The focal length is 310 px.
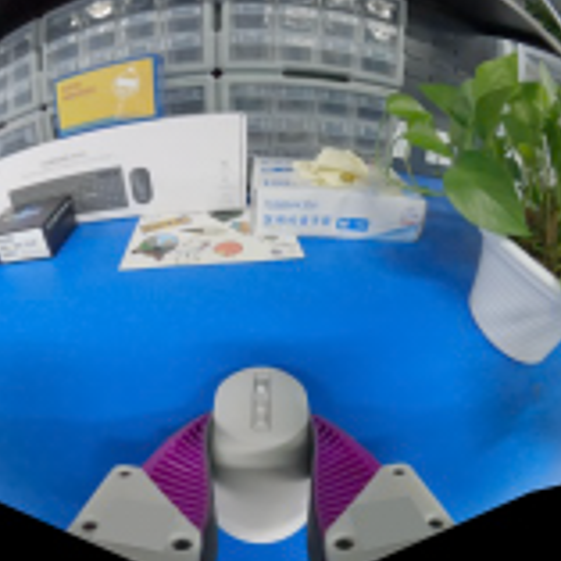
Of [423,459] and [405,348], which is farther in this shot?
[405,348]

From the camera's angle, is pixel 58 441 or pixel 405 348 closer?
pixel 58 441

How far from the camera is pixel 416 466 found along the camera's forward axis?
0.556 ft

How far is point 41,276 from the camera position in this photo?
30.1 cm

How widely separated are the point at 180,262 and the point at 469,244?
415 mm

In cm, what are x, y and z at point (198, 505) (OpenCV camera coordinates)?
(-2.4, 6.9, 7.5)

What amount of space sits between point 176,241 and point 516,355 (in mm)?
402

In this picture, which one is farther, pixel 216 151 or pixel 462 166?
pixel 216 151

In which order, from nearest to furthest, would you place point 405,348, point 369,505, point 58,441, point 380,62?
point 369,505 → point 58,441 → point 405,348 → point 380,62

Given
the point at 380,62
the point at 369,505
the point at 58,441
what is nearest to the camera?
the point at 369,505

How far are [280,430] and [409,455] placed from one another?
118 millimetres

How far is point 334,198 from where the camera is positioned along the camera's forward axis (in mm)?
355

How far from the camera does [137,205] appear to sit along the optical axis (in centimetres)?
40.2

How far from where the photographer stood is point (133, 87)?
30.2 centimetres

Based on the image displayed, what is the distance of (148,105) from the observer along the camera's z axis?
12.66 inches

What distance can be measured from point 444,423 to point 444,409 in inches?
0.52

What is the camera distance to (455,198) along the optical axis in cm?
19.0

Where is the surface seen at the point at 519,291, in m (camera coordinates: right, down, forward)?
(0.210, 0.005, 0.210)

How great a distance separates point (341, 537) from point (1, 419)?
26.5 centimetres

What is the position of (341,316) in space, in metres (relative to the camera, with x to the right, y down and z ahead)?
(0.056, 0.032, 0.281)

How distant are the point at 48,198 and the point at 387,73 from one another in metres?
0.552

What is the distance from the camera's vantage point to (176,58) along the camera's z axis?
1.103 feet

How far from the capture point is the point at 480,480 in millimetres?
153
